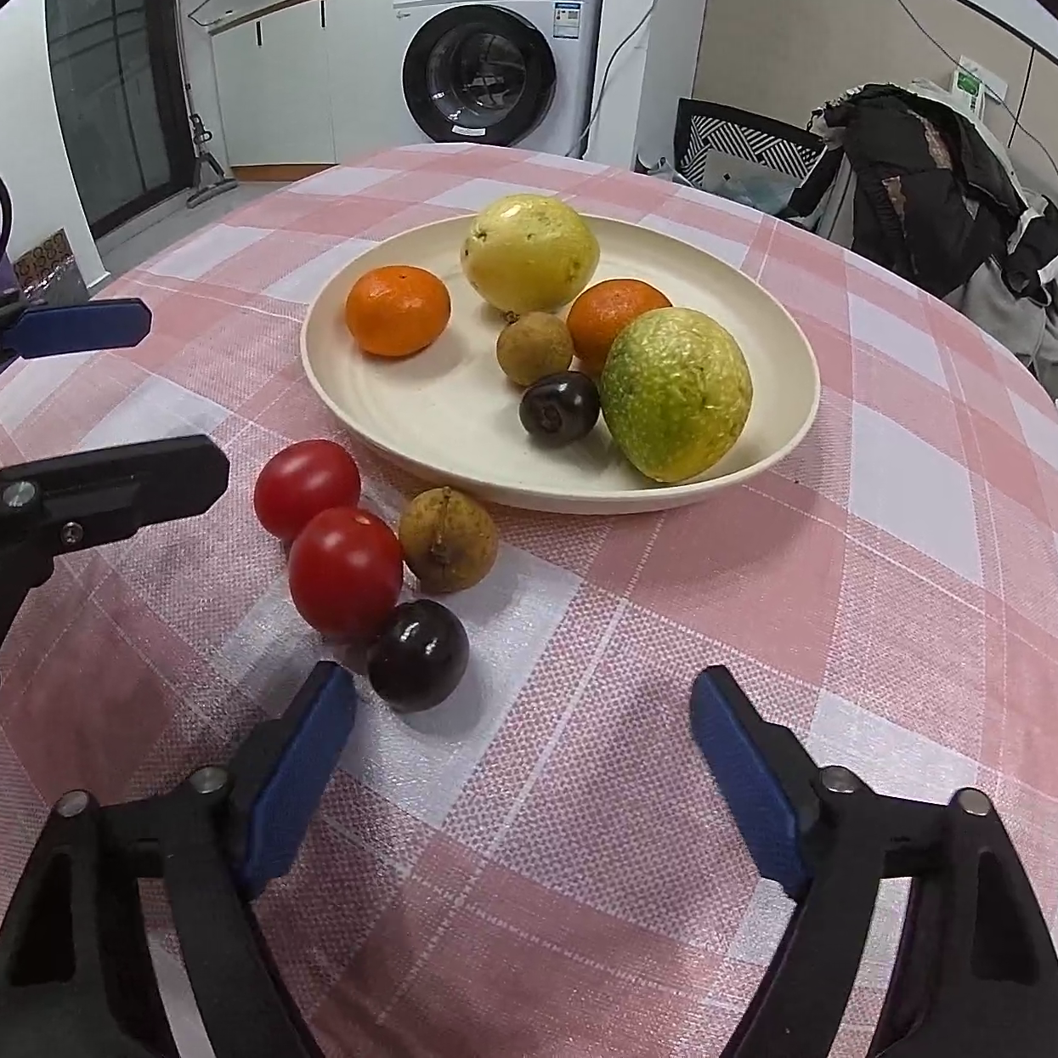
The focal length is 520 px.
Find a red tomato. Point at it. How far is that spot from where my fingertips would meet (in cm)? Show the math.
Where the fingertips would meet: at (525, 687), depth ≈ 12.9 cm
Red tomato: at (344, 557), depth ≈ 11.4 cm
Ahead = object depth - fingertip depth = 11.4 - 12.9 = -1.5 cm
Right of the fingertips ≈ -4.1 cm
Down from the fingertips ≈ -3.4 cm
Total distance = √(ahead² + right² + down²) = √((-1.5)² + (-4.1)² + (-3.4)²) = 5.5 cm
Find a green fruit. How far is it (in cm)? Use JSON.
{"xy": [675, 376], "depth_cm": 13.1}
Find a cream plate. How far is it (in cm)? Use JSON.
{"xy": [438, 411], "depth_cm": 17.6}
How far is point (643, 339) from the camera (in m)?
0.14
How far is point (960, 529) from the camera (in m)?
0.16
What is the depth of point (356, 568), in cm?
11.4
